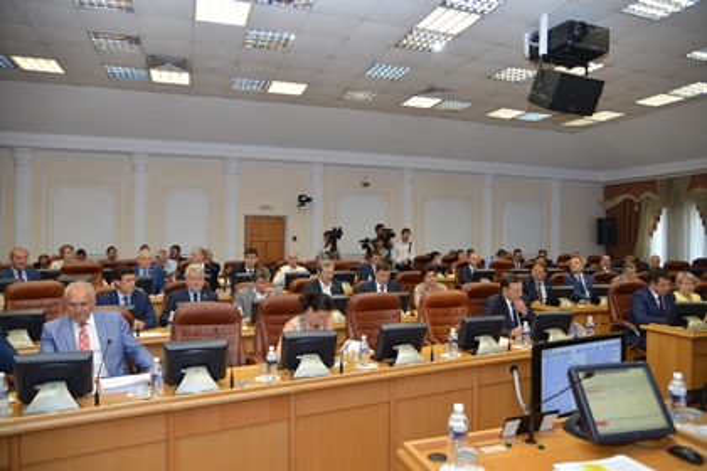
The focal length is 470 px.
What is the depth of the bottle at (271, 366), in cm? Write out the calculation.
Edges: (269, 345), (273, 382)
Real size parallel to the image plane ≈ 23.6 cm
Size in pixels = √((273 − 269)² + (382 − 345)²) = 37 px
Depth = focal length × real size / size in pixels = 470 × 23.6 / 37 = 299.8 cm
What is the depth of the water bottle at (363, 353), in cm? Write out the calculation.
Edges: (365, 334), (363, 367)
Real size parallel to the image plane ≈ 23.5 cm
Size in pixels = √((365 − 363)² + (367 − 334)²) = 33 px
Depth = focal length × real size / size in pixels = 470 × 23.5 / 33 = 334.7 cm
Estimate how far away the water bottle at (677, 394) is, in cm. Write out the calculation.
Edges: (677, 371), (677, 422)
Real size parallel to the image plane ≈ 20.9 cm
Size in pixels = 422 − 371 = 51 px
Depth = focal length × real size / size in pixels = 470 × 20.9 / 51 = 192.6 cm
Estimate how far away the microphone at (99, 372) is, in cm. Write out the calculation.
Edges: (108, 339), (95, 406)
Real size parallel to the image plane ≈ 35.0 cm
Size in pixels = √((108 − 95)² + (406 − 339)²) = 68 px
Depth = focal length × real size / size in pixels = 470 × 35.0 / 68 = 241.9 cm
